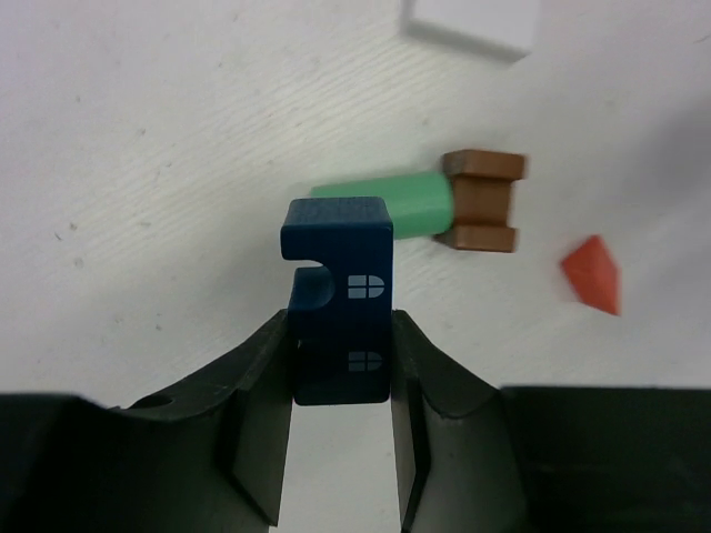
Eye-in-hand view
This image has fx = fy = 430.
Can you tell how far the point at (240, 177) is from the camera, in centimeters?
19.8 cm
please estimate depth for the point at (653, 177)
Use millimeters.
238 mm
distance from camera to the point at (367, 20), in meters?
0.196 m
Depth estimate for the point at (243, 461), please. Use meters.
0.082 m
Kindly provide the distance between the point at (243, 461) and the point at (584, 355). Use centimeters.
22.7 cm
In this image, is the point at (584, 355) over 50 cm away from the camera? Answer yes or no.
no
